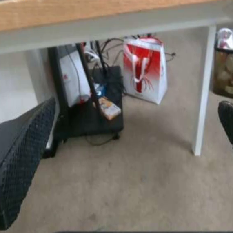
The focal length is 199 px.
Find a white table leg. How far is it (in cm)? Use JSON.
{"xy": [202, 88], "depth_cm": 87.6}
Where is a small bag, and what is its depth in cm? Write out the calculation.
Pixel: (145, 69)
Endpoints: (123, 71), (166, 70)
Span in pixels = sqrt((166 - 123)^2 + (71 - 70)^2) = 43 px
Physical span: about 30.3 cm
Distance = focal length * physical span / span in pixels = 199 * 30.3 / 43 = 140.2 cm
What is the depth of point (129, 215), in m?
0.840
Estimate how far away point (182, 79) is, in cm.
150.5
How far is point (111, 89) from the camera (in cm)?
140.0
